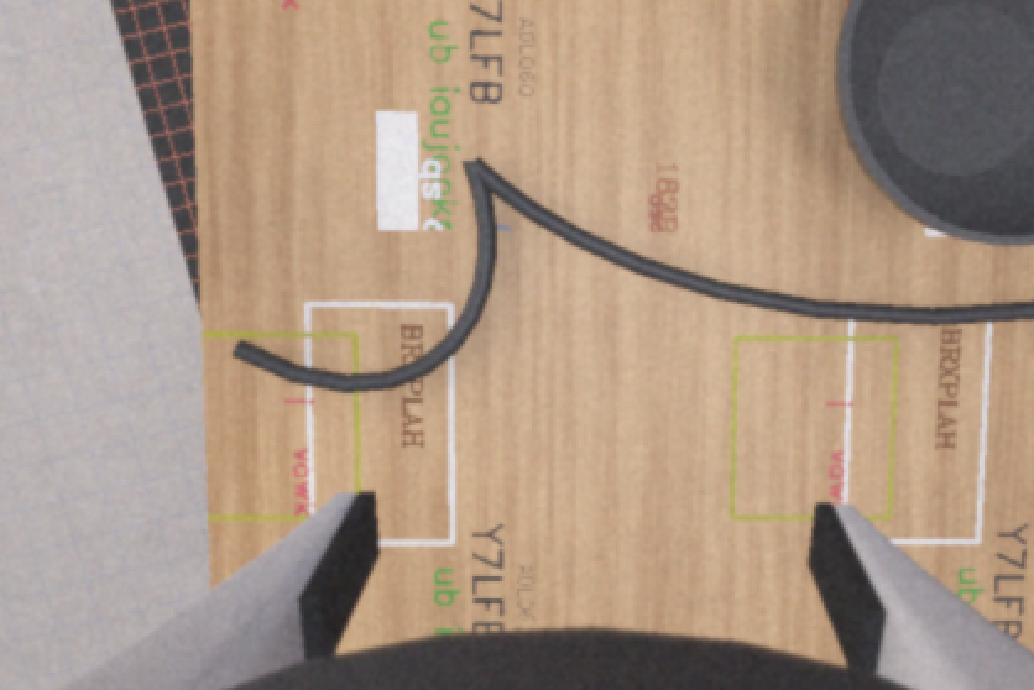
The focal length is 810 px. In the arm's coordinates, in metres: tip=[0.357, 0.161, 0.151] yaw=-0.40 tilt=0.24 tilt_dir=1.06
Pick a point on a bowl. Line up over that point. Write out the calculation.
Bowl: pixel (1015, 60)
Spot straight below the gripper: (585, 360)
Gap right in the picture ≈ 0.144 m
Gap up in the picture ≈ 0.107 m
Picture right, in the arm's axes = (cos(yaw), sin(yaw)) = (cos(-0.40), sin(-0.40)) = (0.921, -0.389)
Picture up, in the arm's axes = (-sin(yaw), cos(yaw)) = (0.389, 0.921)
Move = gap right · picture right + gap up · picture up = 0.144 · (0.921, -0.389) + 0.107 · (0.389, 0.921) = (0.174, 0.043) m
New position = tip + move = (0.357, 0.161) + (0.174, 0.043) = (0.531, 0.204) m
Length of the move = √(0.174² + 0.043²) = 0.179 m
Lined up before moving (within 0.02 m)? 0.179 ≥ 0.02, so no
